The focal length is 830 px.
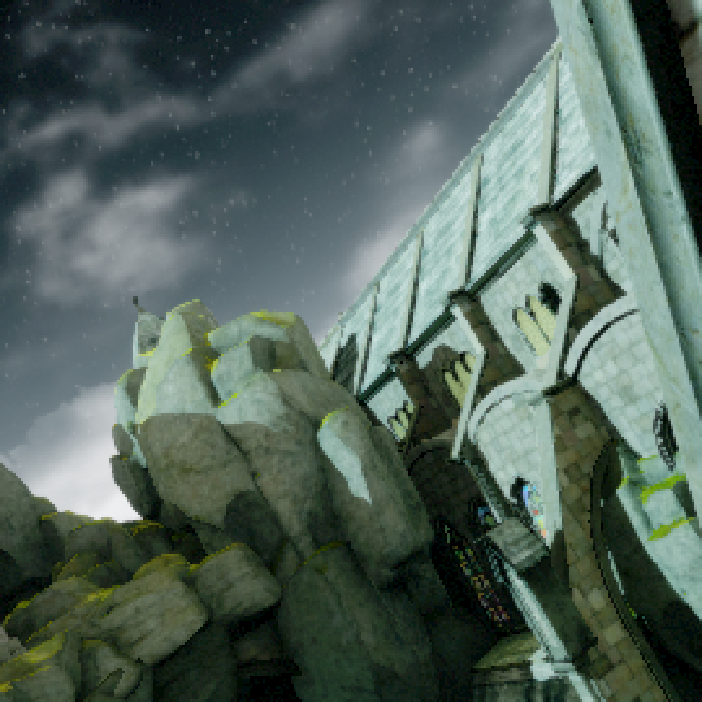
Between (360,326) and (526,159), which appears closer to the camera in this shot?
(526,159)

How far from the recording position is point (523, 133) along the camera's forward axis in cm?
3121

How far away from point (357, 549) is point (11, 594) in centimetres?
1711

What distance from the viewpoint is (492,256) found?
100 ft

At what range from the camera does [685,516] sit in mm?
21367

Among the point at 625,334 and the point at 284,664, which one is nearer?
the point at 625,334

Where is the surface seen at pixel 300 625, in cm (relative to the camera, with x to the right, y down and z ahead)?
(-171, 902, 2880)

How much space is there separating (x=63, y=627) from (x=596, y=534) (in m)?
16.5

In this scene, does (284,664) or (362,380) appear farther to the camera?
(362,380)

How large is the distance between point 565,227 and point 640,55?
24955mm

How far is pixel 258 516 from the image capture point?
30421 mm

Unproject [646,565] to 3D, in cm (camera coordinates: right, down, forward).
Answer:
(762, 541, 2223)

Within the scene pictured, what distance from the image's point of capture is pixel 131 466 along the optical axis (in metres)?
40.8

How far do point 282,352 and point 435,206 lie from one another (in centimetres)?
1173

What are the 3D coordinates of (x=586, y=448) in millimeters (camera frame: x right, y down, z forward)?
(6485, 2554, 23401)

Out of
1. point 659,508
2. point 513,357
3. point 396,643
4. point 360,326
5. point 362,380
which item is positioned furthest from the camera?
point 360,326

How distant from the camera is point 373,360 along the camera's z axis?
42.2 meters

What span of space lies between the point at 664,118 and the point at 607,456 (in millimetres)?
21937

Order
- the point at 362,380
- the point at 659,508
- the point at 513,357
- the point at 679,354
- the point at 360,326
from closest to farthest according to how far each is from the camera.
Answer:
1. the point at 679,354
2. the point at 659,508
3. the point at 513,357
4. the point at 362,380
5. the point at 360,326

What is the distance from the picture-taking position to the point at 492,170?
109 ft

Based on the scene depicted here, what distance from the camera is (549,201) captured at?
26758 millimetres

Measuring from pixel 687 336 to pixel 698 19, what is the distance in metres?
1.06

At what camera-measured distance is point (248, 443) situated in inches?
1183
